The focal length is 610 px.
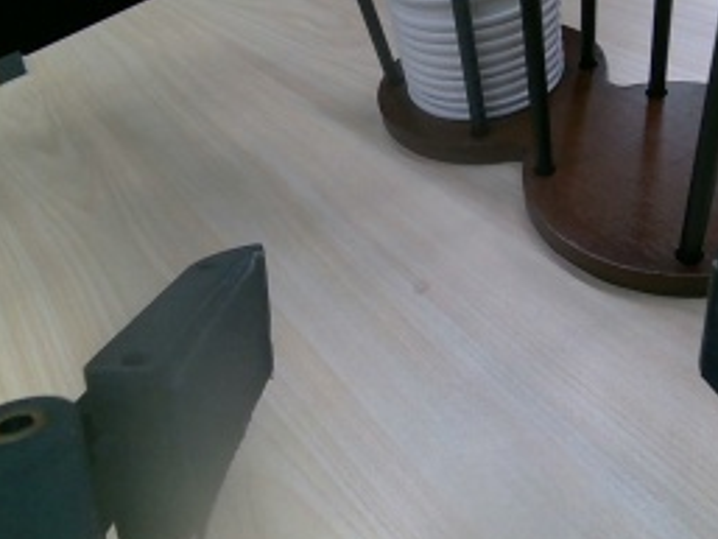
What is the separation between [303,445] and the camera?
7.41 inches

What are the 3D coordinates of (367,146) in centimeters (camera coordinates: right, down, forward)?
(0.4, -5.7, 28.3)

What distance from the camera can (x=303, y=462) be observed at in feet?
0.605

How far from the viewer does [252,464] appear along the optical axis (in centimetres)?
18.8

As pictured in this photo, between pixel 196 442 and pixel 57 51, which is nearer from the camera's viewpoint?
pixel 196 442

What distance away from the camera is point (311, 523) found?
17.1 cm

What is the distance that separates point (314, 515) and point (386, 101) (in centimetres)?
18.5

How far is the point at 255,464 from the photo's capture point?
18.8 centimetres

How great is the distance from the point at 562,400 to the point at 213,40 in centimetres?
34.3

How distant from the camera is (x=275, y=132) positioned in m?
0.312

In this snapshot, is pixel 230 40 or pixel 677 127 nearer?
pixel 677 127

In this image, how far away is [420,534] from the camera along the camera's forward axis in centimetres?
16.0

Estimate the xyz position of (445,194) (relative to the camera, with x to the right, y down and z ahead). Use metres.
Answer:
(0.036, -0.031, 0.246)

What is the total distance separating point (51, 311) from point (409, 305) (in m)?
0.151

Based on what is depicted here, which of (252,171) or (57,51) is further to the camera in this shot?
(57,51)

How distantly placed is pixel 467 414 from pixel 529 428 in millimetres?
18

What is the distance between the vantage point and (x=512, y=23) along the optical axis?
0.728 feet

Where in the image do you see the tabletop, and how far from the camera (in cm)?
[400,397], 18.9 cm
